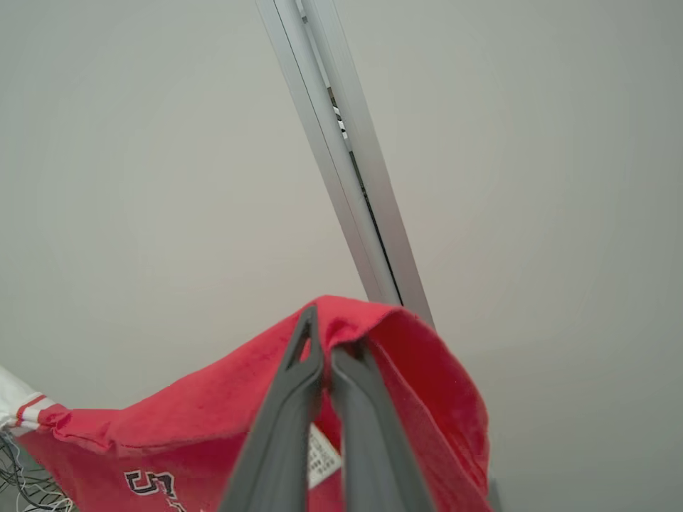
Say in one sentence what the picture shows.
A grey gripper pinches a red garment with dark lettering and a white part at the left, with slanted metal bars and a pale surface behind it.

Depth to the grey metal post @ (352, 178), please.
approx. 0.423 meters

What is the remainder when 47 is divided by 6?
The remainder is 5

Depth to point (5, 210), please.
approx. 0.516 meters

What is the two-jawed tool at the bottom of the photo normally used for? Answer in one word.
Gripping

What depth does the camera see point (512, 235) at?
approx. 0.390 meters

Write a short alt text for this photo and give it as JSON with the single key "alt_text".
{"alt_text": "A grey gripper holding up a red garment in front of a pale surface"}

